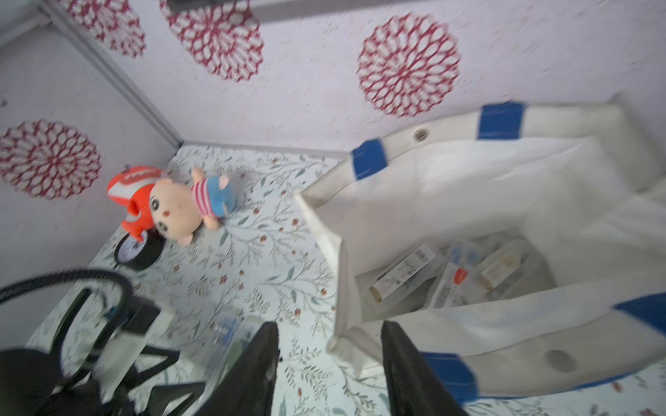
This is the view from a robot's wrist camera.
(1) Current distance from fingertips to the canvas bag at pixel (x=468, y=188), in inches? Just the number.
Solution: 11.3
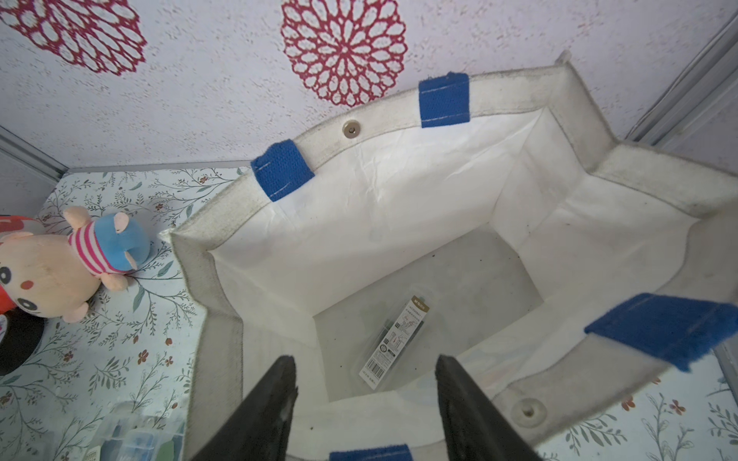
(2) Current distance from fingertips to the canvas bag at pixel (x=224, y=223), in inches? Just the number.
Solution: 5.7
